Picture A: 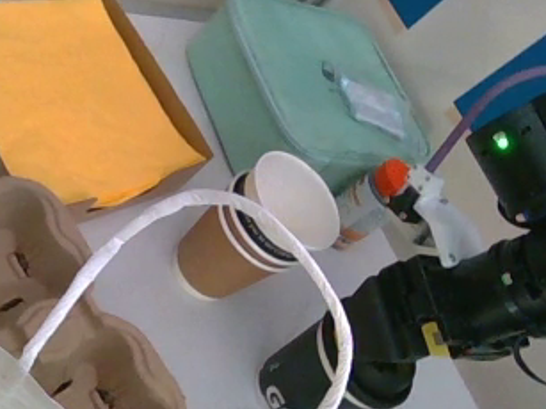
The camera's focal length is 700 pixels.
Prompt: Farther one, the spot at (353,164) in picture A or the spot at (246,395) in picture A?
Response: The spot at (353,164) in picture A

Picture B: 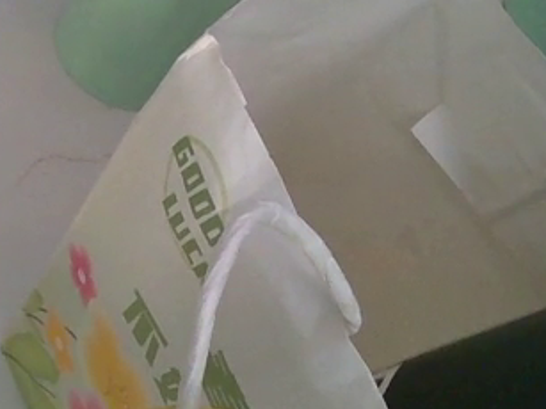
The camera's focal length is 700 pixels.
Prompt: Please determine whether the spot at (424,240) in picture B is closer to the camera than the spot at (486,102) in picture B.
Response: No

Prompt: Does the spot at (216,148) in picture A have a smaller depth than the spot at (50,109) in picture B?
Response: No

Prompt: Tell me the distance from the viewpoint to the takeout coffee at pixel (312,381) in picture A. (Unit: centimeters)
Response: 55.7 cm

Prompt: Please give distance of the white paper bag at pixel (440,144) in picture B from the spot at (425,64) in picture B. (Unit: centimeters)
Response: 2.8 cm

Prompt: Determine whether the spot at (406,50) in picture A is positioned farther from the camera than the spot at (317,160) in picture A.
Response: Yes

